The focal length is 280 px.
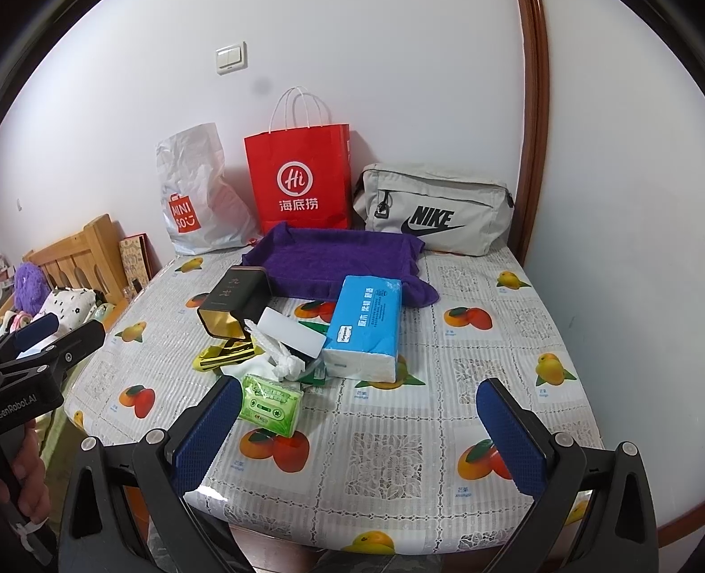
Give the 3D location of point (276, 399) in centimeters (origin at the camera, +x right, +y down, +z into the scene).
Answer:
(-8.2, 11.9, 26.9)

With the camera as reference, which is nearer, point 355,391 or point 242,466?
point 242,466

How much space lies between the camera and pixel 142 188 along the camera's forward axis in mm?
717

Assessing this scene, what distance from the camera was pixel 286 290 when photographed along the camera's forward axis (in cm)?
48.0

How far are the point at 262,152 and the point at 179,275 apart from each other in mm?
352

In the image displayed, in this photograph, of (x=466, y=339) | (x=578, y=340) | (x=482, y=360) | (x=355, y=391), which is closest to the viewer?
(x=355, y=391)

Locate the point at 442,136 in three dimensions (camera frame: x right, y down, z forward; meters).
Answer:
(0.231, -0.392, 0.616)

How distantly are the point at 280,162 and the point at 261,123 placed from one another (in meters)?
0.18

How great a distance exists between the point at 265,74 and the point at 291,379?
722 mm

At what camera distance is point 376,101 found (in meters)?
0.58

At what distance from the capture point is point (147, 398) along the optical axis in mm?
304

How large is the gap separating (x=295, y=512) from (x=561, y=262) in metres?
0.72

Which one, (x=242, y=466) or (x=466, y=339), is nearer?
(x=242, y=466)

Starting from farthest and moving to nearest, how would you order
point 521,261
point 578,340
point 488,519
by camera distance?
point 521,261 > point 578,340 > point 488,519

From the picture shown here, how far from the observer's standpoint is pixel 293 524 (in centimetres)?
19.0

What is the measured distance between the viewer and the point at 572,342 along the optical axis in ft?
1.58

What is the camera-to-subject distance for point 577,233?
0.46 metres

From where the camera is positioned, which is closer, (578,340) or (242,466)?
(242,466)

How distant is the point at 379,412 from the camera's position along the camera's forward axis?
0.30 m

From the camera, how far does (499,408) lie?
82 mm

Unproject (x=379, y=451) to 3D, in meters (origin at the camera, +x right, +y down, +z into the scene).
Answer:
(0.028, 0.176, 0.257)

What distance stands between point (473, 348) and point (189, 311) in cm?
50.8

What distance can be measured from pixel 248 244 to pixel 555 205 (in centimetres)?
79.7
